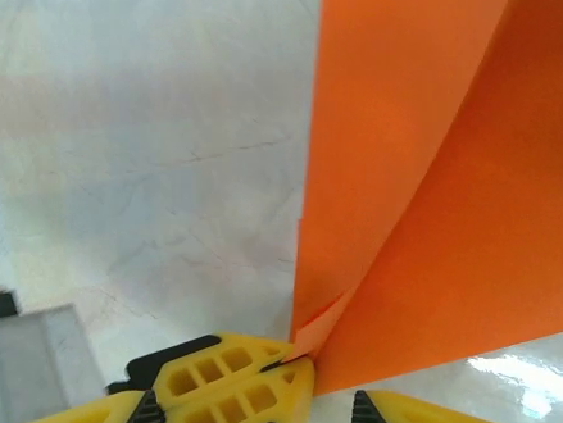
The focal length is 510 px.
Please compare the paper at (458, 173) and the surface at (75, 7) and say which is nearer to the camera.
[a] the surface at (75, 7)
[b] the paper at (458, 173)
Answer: b
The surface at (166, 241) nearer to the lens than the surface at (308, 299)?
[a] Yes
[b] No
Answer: b
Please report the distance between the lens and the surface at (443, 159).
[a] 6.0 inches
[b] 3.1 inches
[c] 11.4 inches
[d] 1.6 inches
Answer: a
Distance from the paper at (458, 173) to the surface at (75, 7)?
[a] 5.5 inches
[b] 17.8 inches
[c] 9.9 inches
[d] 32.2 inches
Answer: c
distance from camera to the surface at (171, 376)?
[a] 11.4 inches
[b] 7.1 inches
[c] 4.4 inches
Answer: b
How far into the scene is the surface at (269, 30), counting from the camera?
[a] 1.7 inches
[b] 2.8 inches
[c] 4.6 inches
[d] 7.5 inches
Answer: d
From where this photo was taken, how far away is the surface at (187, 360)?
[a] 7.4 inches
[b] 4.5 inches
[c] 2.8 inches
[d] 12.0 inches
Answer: a
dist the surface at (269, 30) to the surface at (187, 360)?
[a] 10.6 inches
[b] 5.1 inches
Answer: b
